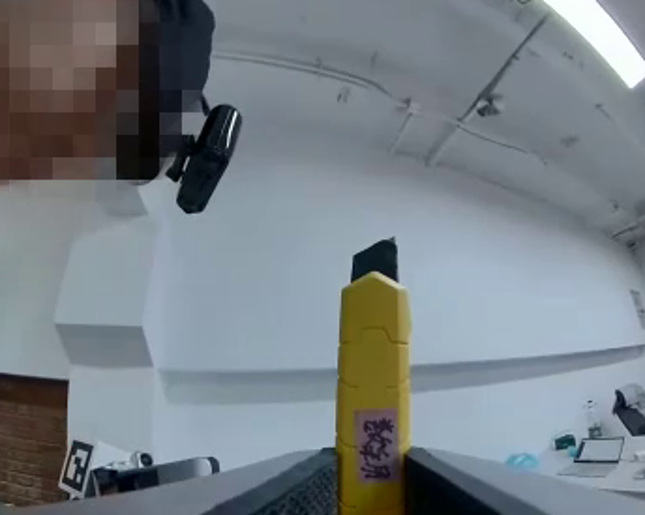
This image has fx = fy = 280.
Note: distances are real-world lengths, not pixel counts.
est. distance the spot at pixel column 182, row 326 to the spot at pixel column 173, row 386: 0.30 metres
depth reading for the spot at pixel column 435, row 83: 1.77 metres
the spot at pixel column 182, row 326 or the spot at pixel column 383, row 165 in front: The spot at pixel column 182, row 326
